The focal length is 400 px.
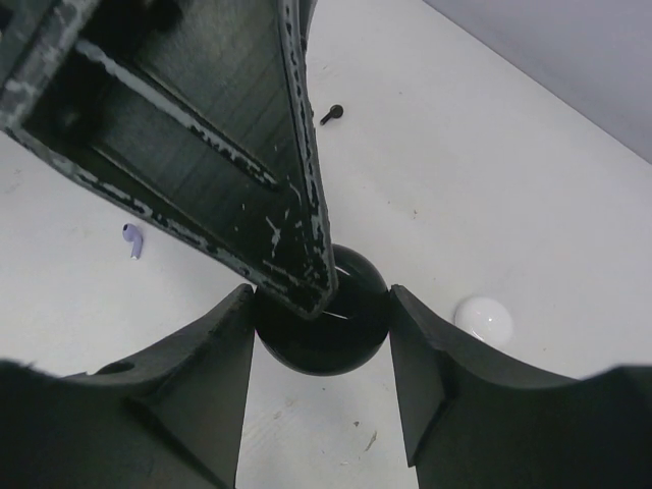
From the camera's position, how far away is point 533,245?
1.301 feet

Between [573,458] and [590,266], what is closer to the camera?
[573,458]

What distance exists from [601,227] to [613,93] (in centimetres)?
18.9

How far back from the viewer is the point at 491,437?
5.9 cm

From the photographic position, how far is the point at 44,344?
30.5 centimetres

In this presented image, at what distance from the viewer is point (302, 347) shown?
0.13 m

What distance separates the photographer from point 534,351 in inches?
13.49

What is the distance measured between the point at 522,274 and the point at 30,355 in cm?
42.6

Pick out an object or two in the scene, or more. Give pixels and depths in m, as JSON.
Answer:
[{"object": "black earbud", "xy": [331, 113], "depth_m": 0.448}, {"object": "round black charging case", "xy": [324, 331], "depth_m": 0.133}, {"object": "round white case", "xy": [482, 319], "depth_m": 0.333}, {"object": "lavender earbud", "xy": [133, 240], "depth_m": 0.350}]

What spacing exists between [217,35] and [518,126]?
480 millimetres

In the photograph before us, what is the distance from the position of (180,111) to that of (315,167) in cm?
3.3

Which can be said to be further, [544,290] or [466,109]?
[466,109]

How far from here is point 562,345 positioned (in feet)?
1.14

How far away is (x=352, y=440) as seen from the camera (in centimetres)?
29.5

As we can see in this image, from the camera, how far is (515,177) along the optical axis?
43.9cm

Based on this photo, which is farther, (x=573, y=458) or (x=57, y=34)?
(x=57, y=34)

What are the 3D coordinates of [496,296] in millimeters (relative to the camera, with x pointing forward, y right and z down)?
(365, 156, 46)

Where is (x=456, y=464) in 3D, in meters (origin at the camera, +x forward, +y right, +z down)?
(0.075, 0.025, 0.041)
